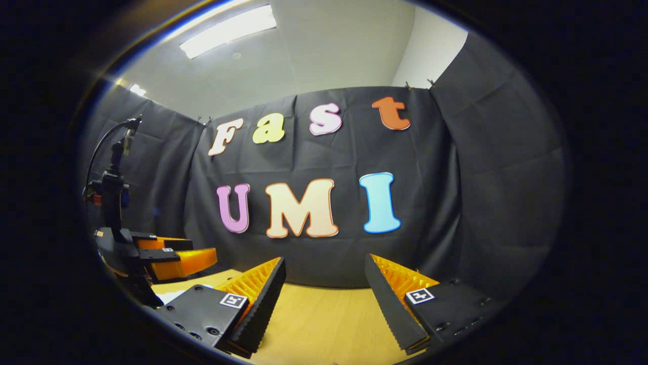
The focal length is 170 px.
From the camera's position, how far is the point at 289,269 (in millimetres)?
705

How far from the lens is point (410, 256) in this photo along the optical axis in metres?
0.619

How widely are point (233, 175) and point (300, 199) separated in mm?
458

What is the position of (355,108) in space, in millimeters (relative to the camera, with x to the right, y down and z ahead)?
(191, -525, 838)

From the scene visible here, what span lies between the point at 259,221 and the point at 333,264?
44.2 cm

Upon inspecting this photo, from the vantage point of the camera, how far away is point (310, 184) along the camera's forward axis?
0.773 metres

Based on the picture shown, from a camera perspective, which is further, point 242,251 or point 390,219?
point 242,251

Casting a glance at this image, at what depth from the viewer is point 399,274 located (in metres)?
0.096

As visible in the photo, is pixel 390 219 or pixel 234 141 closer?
pixel 390 219

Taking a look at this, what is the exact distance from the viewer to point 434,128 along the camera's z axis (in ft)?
2.340

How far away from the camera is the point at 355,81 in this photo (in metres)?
1.843

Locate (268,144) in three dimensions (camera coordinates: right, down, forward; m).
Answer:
(-0.319, -0.279, 0.872)

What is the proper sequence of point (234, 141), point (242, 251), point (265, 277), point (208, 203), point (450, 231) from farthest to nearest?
point (234, 141) → point (208, 203) → point (242, 251) → point (450, 231) → point (265, 277)

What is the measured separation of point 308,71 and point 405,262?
2.450 metres

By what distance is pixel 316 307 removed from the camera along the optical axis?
0.499m

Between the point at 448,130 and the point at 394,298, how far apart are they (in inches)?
41.05

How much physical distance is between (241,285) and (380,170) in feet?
2.451

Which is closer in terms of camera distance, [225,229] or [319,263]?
[319,263]

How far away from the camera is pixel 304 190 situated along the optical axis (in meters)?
0.769

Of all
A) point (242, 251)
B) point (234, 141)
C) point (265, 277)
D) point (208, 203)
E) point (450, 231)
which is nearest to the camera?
point (265, 277)

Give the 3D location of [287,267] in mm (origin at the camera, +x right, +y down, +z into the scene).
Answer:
(-179, 462, 708)

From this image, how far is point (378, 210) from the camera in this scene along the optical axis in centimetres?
68.8

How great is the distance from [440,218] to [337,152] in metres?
0.644
